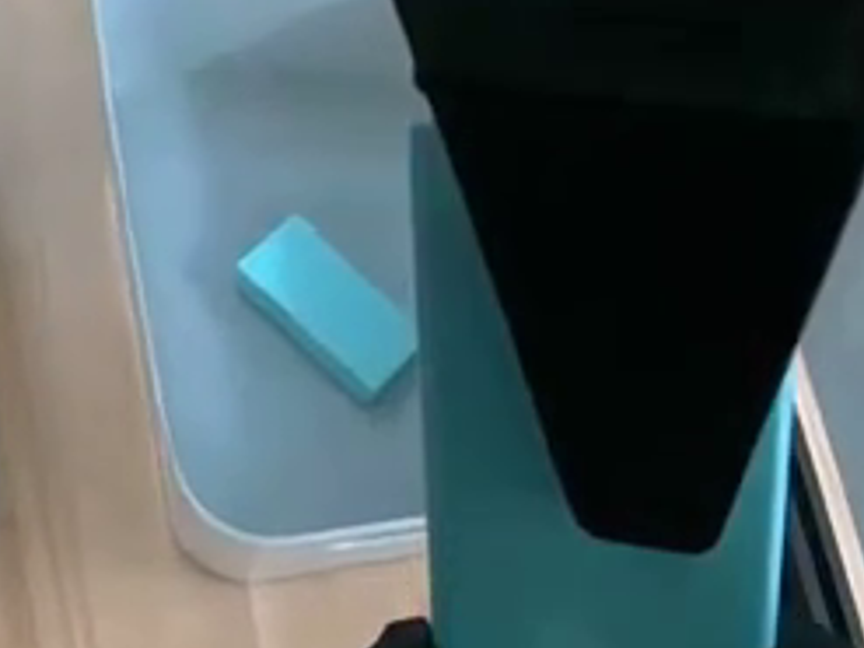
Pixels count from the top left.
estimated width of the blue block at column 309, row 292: 30 millimeters
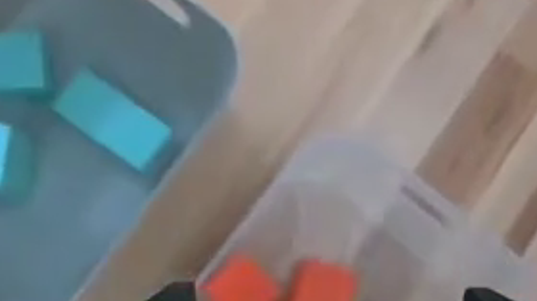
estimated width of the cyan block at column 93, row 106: 29 millimeters
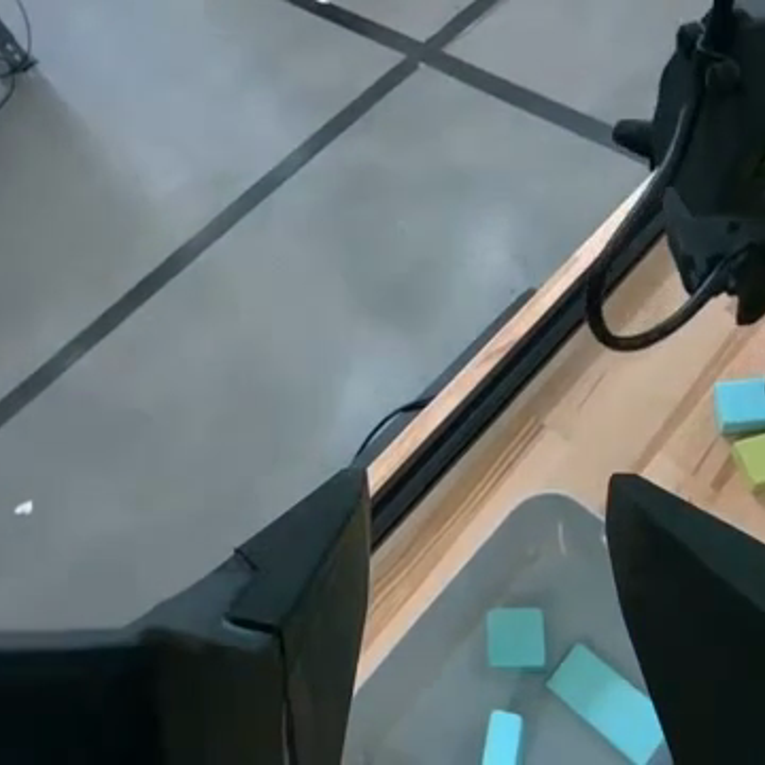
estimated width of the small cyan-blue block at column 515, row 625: 29 millimeters
